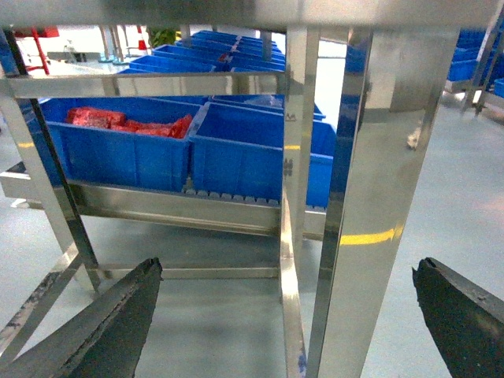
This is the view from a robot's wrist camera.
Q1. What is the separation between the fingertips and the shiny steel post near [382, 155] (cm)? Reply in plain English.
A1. 9.1 cm away.

